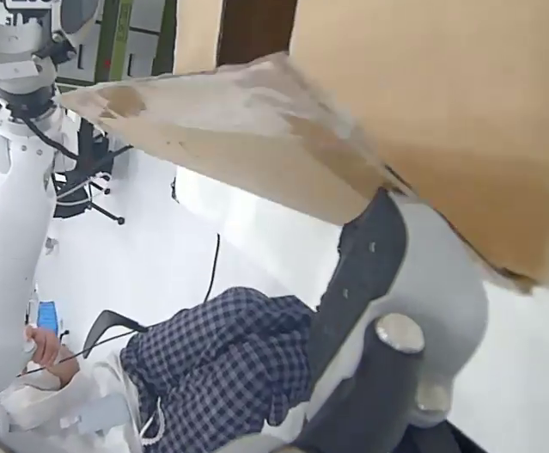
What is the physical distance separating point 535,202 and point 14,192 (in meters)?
0.48

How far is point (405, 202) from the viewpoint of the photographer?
10.1cm

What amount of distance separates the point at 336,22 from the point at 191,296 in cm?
187.5

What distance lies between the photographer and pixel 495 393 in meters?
0.32

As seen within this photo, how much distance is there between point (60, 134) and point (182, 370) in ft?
1.91

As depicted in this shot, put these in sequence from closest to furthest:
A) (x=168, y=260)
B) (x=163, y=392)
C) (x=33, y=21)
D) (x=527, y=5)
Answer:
(x=527, y=5)
(x=33, y=21)
(x=163, y=392)
(x=168, y=260)

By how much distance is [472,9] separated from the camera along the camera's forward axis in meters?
0.15

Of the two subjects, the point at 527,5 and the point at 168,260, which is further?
the point at 168,260

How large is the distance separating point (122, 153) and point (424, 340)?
285.1cm

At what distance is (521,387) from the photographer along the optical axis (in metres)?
0.31

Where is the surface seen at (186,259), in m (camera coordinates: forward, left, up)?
(1.997, 0.433, -0.165)

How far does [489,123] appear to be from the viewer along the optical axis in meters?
0.15

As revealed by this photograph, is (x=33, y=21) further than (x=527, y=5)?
Yes

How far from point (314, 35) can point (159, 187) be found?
212.8 cm

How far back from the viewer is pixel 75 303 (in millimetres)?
3537

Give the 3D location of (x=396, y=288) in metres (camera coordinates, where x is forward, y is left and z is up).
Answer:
(0.086, -0.022, -0.012)

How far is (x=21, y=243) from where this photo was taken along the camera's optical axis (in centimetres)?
46.8

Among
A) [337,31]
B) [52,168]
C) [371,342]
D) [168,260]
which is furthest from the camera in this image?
[168,260]

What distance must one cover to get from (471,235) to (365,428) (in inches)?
4.10

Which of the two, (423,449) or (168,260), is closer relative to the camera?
(423,449)

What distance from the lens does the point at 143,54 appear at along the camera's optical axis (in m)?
1.87

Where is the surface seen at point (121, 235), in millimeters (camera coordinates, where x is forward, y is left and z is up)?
(2687, 1046, -70)

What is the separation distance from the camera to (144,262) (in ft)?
7.78
